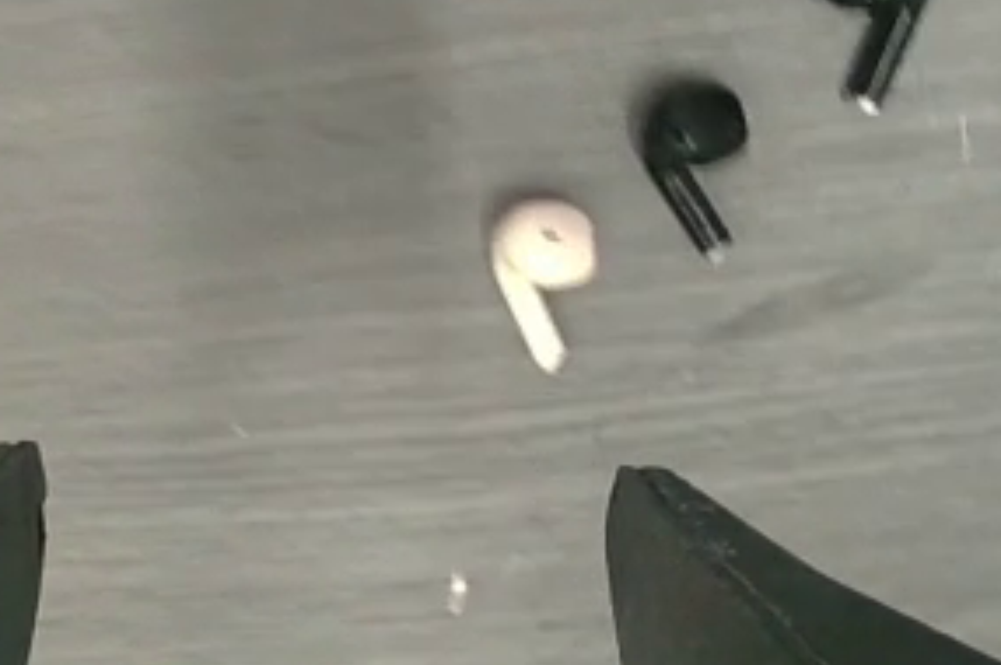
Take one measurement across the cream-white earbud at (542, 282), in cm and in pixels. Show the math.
Real size: about 3.1 cm
Opposite edges: (542, 201), (542, 369)
Size in pixels = 369 - 201 = 168 px
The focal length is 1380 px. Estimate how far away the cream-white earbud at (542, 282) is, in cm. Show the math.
Distance = focal length * real size / size in pixels = 1380 * 3.1 / 168 = 25.5 cm
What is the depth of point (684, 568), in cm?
11.8
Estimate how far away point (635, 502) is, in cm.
13.8
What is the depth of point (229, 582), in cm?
27.5
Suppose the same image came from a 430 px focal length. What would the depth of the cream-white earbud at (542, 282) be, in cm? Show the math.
Distance = focal length * real size / size in pixels = 430 * 3.1 / 168 = 7.9 cm
